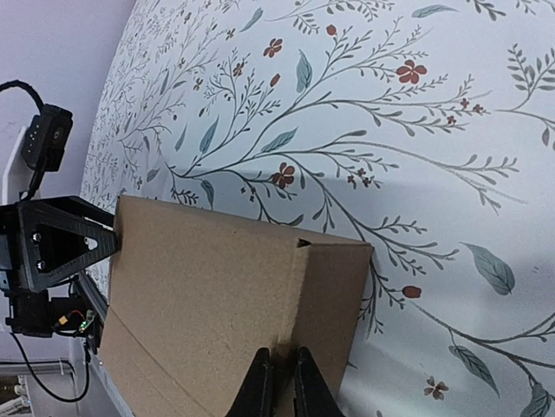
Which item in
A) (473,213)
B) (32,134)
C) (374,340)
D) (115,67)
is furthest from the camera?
(115,67)

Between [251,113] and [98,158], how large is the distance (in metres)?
0.420

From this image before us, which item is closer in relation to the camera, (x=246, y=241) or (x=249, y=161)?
(x=246, y=241)

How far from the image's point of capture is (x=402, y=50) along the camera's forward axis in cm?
12.4

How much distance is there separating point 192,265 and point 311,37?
5.89 inches

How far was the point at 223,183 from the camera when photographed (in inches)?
7.96

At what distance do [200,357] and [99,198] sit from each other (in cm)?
42.0

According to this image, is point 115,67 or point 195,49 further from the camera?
point 115,67

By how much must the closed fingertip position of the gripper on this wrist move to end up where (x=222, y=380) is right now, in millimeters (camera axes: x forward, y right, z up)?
(11, -24, -18)

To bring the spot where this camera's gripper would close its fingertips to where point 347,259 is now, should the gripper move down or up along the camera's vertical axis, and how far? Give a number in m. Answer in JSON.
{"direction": "up", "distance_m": 0.033}

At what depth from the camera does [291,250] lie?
0.090 meters

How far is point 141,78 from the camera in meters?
0.370

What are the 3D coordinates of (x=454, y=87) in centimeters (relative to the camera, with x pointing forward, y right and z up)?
(10.7, 7.7, 5.2)

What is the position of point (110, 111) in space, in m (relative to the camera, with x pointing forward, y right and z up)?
(0.466, -0.310, 0.175)

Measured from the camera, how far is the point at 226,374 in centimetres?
10.3

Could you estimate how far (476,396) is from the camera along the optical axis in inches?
3.30

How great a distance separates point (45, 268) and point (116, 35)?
2.269 feet

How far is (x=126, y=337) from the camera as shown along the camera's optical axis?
6.72 inches

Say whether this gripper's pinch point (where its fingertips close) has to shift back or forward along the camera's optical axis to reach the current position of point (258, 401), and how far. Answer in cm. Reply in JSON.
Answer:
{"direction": "back", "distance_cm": 3.2}

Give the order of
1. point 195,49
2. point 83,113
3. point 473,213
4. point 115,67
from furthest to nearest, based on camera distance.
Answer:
point 83,113, point 115,67, point 195,49, point 473,213

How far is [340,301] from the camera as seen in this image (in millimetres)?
107

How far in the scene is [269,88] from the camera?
0.184 meters

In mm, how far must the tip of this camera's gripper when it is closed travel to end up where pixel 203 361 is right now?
42

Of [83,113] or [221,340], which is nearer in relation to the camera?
[221,340]

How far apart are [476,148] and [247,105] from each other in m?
0.147

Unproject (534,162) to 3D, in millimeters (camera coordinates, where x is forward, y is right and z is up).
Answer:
(83, 98, 17)
